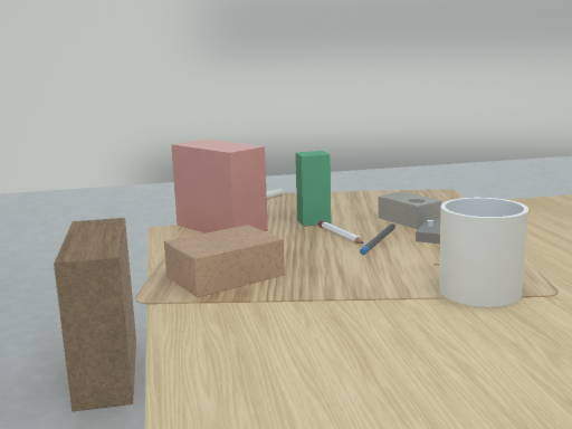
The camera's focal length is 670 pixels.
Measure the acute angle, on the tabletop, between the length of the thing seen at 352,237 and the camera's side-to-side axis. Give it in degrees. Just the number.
63
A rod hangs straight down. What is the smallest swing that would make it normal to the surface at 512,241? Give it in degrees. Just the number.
89
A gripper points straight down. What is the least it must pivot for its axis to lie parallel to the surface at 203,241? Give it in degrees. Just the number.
90
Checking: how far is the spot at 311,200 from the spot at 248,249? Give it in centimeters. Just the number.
24.0
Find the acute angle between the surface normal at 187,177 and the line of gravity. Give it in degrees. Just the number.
90
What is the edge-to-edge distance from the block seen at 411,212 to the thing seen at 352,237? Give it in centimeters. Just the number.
8.9
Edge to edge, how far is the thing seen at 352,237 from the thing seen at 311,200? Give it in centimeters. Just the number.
1.1
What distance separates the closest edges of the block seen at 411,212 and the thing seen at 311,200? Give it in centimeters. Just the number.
7.4
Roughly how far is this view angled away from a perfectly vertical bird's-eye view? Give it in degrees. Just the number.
75
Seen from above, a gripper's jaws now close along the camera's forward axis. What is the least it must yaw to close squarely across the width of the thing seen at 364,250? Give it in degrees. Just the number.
64
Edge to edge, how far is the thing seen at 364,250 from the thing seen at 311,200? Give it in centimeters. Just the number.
8.5
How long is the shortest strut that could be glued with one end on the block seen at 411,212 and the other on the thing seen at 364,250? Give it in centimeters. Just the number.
0.8
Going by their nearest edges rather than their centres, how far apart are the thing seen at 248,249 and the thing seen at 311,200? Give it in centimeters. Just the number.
15.2
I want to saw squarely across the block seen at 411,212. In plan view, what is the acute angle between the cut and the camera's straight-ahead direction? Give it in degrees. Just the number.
55
